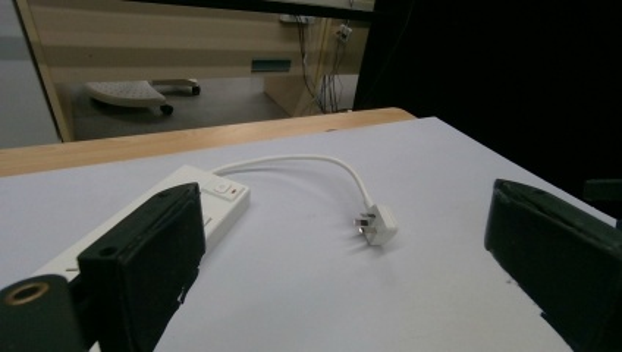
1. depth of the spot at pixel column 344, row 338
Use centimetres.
25.4 cm
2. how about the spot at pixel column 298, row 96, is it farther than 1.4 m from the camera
yes
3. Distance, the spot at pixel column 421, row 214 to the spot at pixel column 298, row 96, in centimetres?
151.2 cm
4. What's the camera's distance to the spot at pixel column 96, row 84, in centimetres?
160.3 cm
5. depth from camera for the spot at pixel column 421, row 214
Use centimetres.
40.5 cm
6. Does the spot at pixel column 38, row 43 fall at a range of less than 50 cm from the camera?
no
